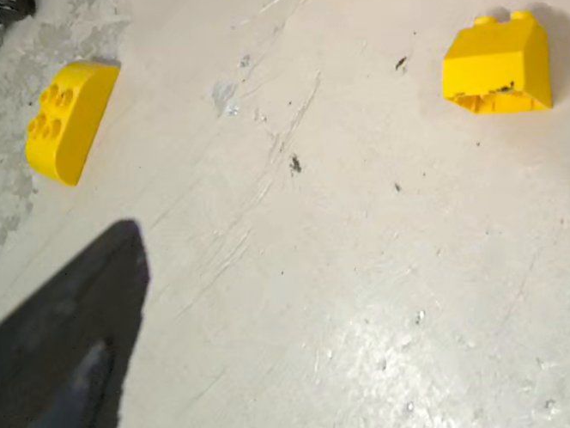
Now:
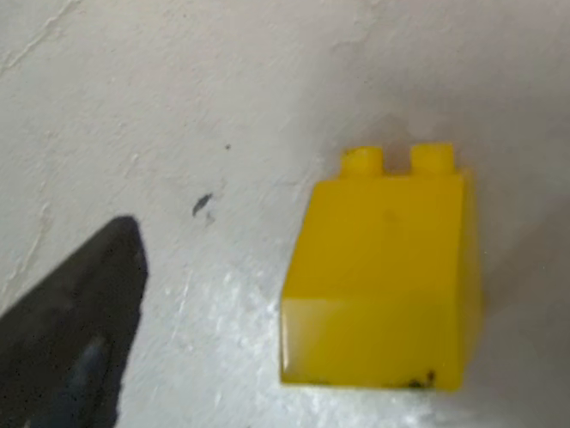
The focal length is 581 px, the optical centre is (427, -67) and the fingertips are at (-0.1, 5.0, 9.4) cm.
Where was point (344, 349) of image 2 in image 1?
[468, 76]
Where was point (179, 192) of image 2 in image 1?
[389, 58]
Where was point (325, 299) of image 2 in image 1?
[462, 58]
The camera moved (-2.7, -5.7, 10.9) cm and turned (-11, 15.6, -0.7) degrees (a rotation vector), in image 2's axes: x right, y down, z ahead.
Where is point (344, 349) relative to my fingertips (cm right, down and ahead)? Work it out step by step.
Match in image 1: (468, 76)
Lens distortion: small
Without the rotation = (468, 76) rotated by (11, -15.6, 0.7) degrees = (308, -38)
Parallax in y = -38 - 349 = -387 px
Pixels from centre = -38 - (-67) = 29 px
Depth = (focal length * move down - pixels from centre * move ahead) / parallax = (581 * (-5.7) - 29 * 10.9) / (-387) = (-3311.7 - 316.1) / (-387) = -3627.8 / (-387) = 9.4 cm
Right of the camera ≈ -1.3 cm
Down from the camera ≈ 6.3 cm
Offset = (right, down, depth) - fingertips = (-1.3, 6.3, 9.4) - (-0.1, 5.0, 9.4) = (-1.2, 1.3, 0.0) cm
Between the fingers? maybe
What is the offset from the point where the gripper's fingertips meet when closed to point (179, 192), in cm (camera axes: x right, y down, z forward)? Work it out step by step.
Match in image 1: (389, 58)
Lens distortion: small
Without the rotation = (389, 58) rotated by (11, -15.6, 0.7) degrees = (225, -54)
Parallax in y = -54 - 192 = -246 px
Pixels from centre = -54 - (-67) = 13 px
Depth = (focal length * move down - pixels from centre * move ahead) / parallax = (581 * (-5.7) - 13 * 10.9) / (-246) = (-3311.7 - 141.7) / (-246) = -3453.4 / (-246) = 14.0 cm
Right of the camera ≈ -6.0 cm
Down from the camera ≈ 5.8 cm
Offset = (right, down, depth) - fingertips = (-6.0, 5.8, 14.0) - (-0.1, 5.0, 9.4) = (-5.9, 0.8, 4.6) cm
Between the fingers? no
